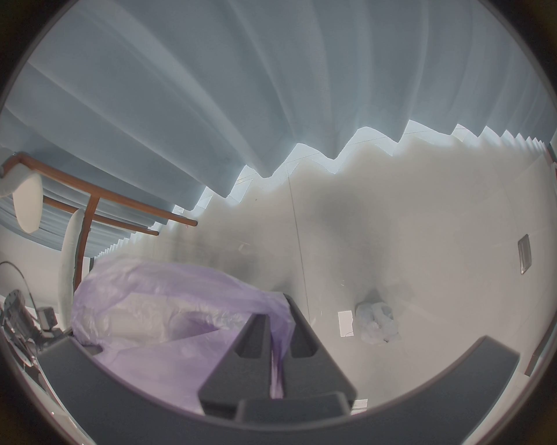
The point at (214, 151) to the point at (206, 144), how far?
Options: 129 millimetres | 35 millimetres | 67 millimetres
35 millimetres

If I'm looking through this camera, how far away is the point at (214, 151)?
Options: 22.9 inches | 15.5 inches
15.5 inches

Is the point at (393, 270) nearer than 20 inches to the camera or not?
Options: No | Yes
Yes

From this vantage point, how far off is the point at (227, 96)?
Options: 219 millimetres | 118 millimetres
219 millimetres

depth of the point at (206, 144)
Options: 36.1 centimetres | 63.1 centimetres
36.1 centimetres

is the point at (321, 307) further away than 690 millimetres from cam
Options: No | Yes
No

